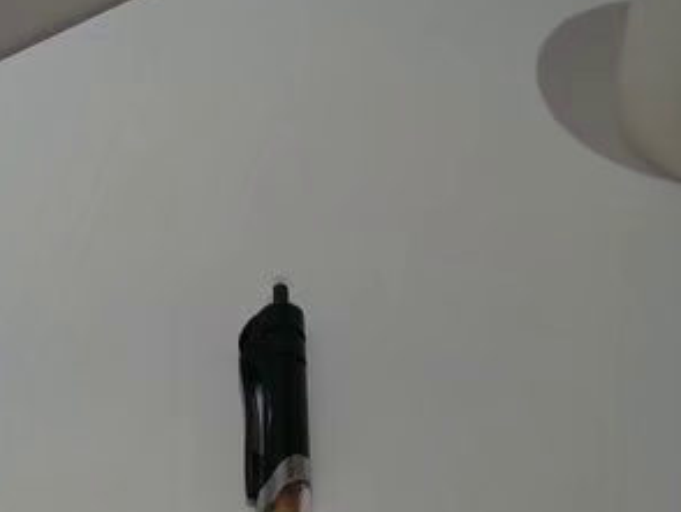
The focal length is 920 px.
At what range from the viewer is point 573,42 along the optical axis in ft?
1.04

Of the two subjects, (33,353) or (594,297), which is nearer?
(33,353)

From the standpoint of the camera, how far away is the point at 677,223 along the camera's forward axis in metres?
0.26

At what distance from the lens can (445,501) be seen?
0.667 feet

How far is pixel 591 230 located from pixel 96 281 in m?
0.14

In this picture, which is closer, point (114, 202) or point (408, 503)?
point (408, 503)

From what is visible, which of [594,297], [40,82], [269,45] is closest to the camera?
[594,297]

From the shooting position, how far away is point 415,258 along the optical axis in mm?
249

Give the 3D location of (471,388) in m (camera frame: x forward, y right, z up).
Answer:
(0.223, 0.032, -0.032)

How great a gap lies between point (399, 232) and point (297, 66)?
3.05 inches

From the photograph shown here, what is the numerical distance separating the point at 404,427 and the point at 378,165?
0.291ft

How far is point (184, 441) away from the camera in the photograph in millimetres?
209

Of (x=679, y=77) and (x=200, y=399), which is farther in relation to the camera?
(x=679, y=77)

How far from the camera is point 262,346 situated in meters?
0.22

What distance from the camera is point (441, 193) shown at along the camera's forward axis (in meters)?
0.27

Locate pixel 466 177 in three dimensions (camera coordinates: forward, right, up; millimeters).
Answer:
(271, 36, 22)

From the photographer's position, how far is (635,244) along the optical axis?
0.847ft

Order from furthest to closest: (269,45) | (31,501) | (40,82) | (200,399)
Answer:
(269,45) → (40,82) → (200,399) → (31,501)

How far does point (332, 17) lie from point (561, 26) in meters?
0.08

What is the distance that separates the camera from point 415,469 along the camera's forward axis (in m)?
0.21

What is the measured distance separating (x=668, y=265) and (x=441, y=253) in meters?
0.06

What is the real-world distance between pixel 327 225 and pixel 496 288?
49mm

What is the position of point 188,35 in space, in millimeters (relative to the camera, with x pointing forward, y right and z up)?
(304, -50, 72)
